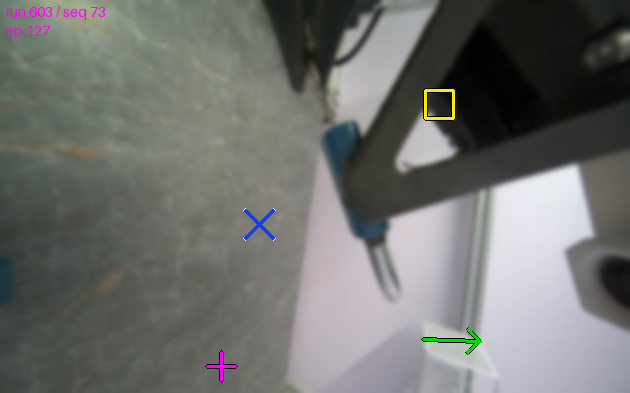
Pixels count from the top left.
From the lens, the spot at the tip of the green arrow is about 46.4 cm away.
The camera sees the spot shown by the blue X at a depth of 37.5 cm.
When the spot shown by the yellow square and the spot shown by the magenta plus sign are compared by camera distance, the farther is the spot shown by the magenta plus sign.
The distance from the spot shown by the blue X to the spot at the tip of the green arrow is 51.0 cm.
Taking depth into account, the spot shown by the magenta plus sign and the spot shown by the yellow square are 40.0 cm apart.
